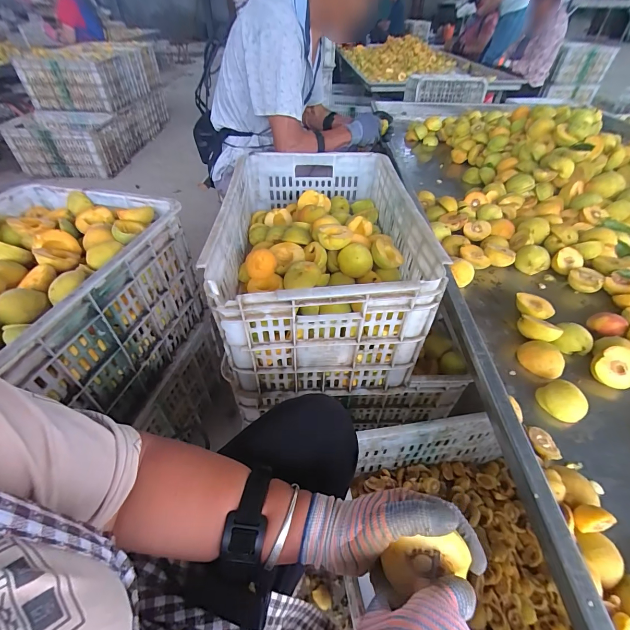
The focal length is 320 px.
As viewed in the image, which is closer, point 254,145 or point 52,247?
point 52,247

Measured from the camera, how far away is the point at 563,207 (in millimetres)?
849

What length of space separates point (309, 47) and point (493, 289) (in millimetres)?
887

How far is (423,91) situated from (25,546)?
2.24m

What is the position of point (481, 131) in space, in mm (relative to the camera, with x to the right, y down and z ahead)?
(661, -730, 1281)

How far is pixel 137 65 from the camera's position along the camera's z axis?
2093 millimetres

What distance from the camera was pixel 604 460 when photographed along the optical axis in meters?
0.42

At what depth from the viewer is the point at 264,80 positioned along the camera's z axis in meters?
0.86

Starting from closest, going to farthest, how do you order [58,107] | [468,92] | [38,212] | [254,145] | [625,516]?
1. [625,516]
2. [38,212]
3. [254,145]
4. [468,92]
5. [58,107]

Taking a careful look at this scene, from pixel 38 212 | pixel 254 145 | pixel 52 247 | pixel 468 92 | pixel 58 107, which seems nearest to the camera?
pixel 52 247

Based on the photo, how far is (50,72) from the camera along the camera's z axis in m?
1.75

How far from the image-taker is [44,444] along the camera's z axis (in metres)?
0.22

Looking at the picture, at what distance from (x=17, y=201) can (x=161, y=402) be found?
48.5 centimetres

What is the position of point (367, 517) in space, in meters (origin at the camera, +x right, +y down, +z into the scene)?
(0.045, 0.173, 0.275)

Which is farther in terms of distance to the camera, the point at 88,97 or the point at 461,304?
the point at 88,97

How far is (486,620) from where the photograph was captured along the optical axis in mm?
484

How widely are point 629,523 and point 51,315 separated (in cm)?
72.0

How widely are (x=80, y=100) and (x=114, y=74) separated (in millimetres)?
248

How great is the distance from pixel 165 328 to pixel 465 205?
2.649 feet

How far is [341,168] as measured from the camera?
0.87 m

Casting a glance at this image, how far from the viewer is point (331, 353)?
55.1cm

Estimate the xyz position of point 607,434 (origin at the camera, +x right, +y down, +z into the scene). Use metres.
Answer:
(0.407, 0.166, 0.449)
